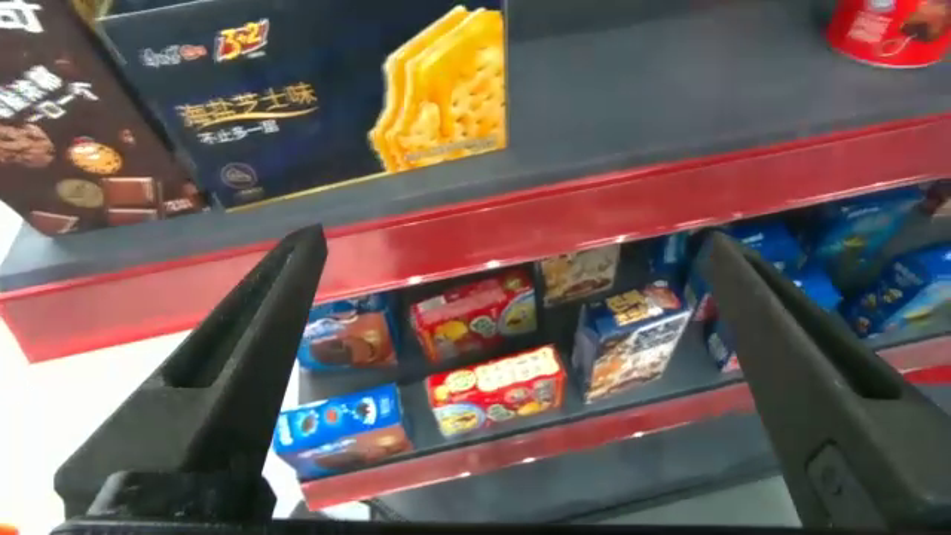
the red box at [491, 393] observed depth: 52.4 centimetres
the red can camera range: 27.9 centimetres
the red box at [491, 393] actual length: 14.8 centimetres
